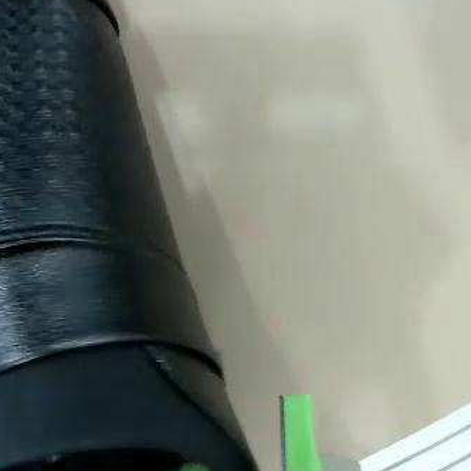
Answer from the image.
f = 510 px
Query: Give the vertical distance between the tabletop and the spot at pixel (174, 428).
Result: Its height is 84 mm.
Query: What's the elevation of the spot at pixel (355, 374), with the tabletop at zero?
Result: Its height is 0 mm.
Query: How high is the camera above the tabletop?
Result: It's 171 mm up.
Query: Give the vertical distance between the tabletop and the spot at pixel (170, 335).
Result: It's 68 mm up.
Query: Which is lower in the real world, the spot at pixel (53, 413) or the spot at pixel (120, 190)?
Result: The spot at pixel (120, 190) is lower.
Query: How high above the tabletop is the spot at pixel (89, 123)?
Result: Its height is 46 mm.
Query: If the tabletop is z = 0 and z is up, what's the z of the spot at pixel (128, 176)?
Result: It's 45 mm up.
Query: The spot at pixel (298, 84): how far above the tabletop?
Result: It's 0 mm up.
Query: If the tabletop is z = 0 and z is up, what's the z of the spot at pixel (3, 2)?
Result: Its height is 40 mm.
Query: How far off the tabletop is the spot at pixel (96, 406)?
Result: Its height is 88 mm.
